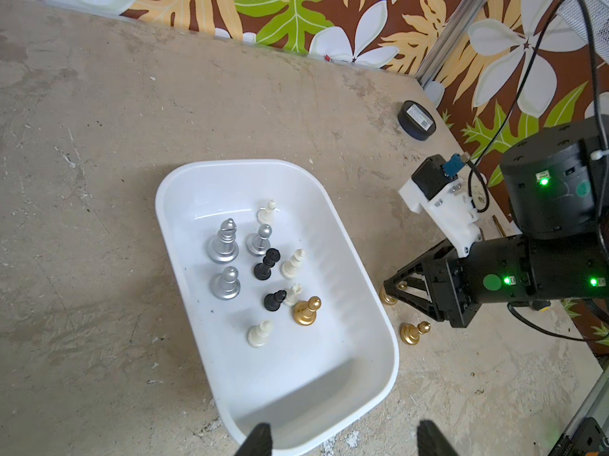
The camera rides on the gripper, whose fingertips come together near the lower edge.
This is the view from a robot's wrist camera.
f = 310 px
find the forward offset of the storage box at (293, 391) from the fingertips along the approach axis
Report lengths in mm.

146

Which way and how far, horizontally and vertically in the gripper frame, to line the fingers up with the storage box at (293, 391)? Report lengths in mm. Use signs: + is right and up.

(-52, -141)

